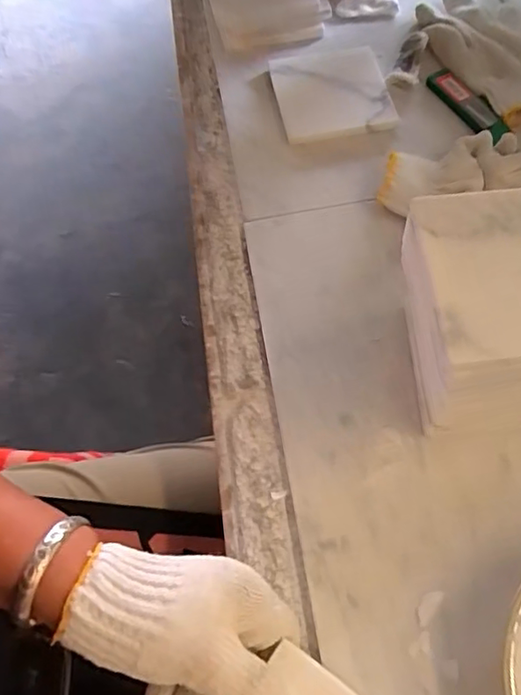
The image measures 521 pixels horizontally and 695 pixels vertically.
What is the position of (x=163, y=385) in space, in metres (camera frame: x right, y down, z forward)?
(-0.205, 0.083, 1.331)

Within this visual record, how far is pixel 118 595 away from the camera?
11.84 inches

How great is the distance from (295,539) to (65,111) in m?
1.703

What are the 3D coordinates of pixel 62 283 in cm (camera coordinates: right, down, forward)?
(-47.2, -16.4, 148.7)

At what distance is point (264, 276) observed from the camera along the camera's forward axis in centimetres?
44.0

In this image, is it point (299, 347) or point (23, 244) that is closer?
point (299, 347)

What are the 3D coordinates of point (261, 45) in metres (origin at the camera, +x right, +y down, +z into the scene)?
(0.005, -0.302, 0.551)

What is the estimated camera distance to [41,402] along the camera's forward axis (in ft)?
4.476

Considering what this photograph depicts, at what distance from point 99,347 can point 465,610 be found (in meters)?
1.182

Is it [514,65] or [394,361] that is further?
[514,65]

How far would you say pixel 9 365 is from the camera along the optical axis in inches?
55.14

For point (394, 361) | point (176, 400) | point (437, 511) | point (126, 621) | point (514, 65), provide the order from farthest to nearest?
point (176, 400) → point (514, 65) → point (394, 361) → point (437, 511) → point (126, 621)

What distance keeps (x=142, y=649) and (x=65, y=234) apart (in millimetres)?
1425

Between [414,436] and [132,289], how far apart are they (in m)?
1.162

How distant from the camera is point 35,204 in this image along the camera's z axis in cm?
163.9

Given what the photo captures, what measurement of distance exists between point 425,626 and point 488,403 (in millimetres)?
138

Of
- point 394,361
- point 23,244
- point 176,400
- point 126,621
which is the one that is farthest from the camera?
point 23,244

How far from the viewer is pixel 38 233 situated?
62.76 inches

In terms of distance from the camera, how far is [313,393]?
401mm

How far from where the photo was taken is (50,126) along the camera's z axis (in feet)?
5.652

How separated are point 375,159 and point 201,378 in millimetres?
897

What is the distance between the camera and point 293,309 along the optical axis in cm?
42.7

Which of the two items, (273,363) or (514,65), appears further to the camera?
(514,65)
